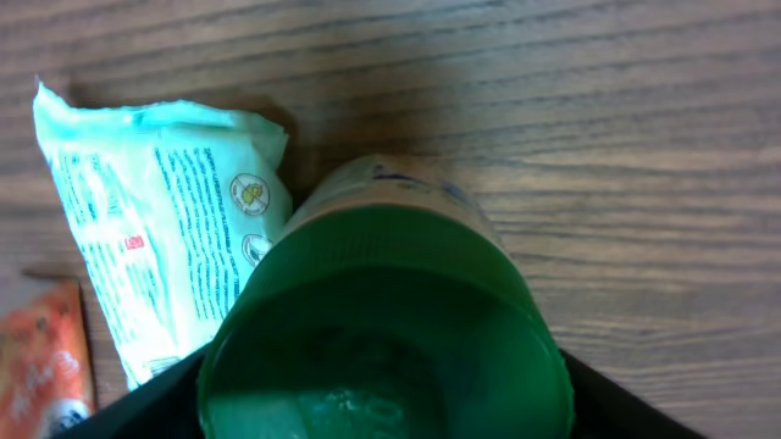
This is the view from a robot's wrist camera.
Where does the red packet sit, left or right, with respect to the gripper?
left
How far must you still advance to be level with the red packet, in metres?
0.038
